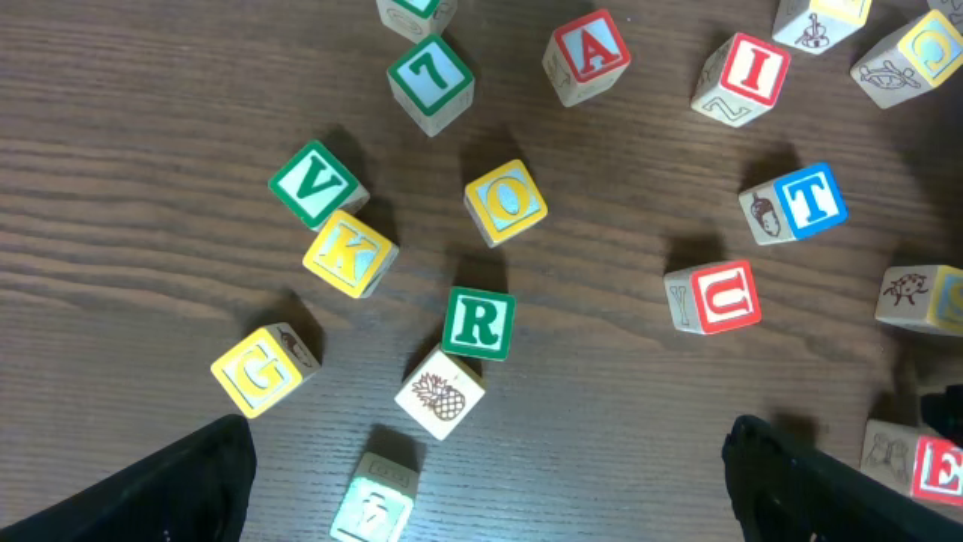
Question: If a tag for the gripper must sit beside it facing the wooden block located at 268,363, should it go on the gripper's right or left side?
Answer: left

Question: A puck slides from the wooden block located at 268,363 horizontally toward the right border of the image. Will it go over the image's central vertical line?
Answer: yes

